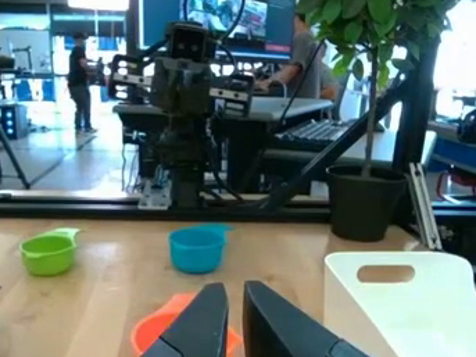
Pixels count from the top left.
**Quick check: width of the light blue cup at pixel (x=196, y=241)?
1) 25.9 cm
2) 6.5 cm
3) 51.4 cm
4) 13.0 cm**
2

